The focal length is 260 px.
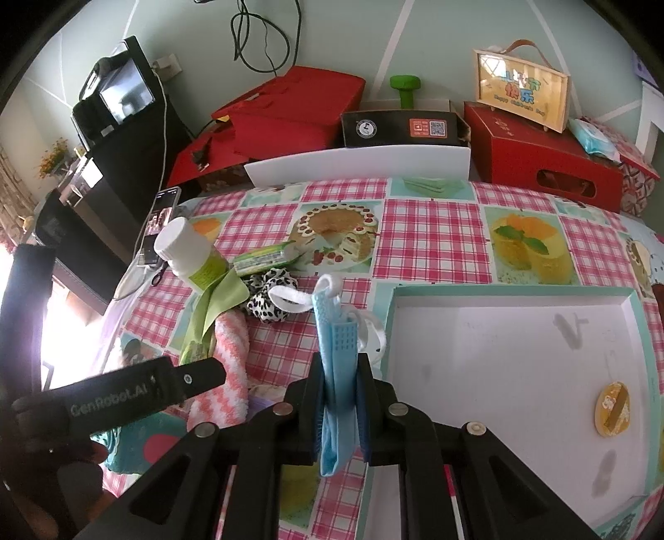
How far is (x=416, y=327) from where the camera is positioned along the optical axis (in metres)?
0.216

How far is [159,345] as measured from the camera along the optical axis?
28.5cm

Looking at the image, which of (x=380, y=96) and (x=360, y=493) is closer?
(x=360, y=493)

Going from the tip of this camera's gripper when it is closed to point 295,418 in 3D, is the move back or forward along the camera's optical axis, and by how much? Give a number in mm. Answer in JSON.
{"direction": "back", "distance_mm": 53}

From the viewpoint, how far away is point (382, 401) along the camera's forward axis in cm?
8.4

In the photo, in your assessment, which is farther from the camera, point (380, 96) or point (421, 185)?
point (380, 96)

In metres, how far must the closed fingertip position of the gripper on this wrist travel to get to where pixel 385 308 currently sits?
0.120

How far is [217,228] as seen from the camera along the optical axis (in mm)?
386

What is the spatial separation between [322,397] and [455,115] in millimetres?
415

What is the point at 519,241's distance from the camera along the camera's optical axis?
0.237 metres

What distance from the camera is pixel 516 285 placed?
0.183 meters

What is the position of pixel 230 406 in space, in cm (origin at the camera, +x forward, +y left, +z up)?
(16.1, 7.7, -8.2)

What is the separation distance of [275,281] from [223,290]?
70mm

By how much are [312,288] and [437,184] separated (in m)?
0.227

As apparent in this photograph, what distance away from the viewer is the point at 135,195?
1.707 ft

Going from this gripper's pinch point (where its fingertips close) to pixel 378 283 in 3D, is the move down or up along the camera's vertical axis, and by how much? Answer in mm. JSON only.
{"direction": "up", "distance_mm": 45}

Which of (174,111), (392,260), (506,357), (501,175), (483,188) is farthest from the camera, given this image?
(174,111)

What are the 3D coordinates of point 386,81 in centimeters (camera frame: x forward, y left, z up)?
(46.8, -12.6, 53.1)

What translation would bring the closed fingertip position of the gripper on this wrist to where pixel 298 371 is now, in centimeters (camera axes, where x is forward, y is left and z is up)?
(9.5, 3.6, -3.6)

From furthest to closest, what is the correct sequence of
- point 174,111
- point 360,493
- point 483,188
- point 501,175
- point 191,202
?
1. point 174,111
2. point 191,202
3. point 501,175
4. point 483,188
5. point 360,493

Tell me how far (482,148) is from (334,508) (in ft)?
1.840

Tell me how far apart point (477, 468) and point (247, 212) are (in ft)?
1.385

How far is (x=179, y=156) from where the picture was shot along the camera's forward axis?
552 millimetres

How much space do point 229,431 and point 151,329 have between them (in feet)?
1.097

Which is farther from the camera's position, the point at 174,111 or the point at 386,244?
the point at 174,111

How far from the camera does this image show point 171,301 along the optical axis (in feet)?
1.059

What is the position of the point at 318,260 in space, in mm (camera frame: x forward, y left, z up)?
(292, 21, 37)
